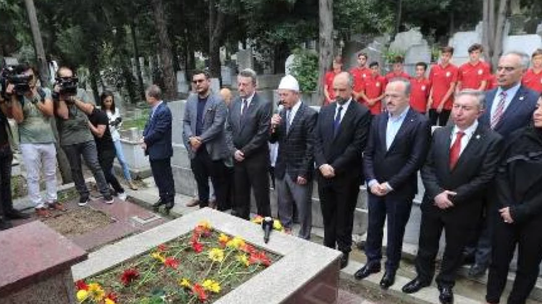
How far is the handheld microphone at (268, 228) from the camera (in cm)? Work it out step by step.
Edge pixels: (269, 216), (265, 243)
Real size parallel to the image plane ~ 24.5 cm
Apparent size = sqrt((269 - 265)**2 + (243 - 216)**2) = 27 px
Focal length ~ 410 px
Depth = focal length * real size / apparent size = 410 * 24.5 / 27 = 372.0 cm
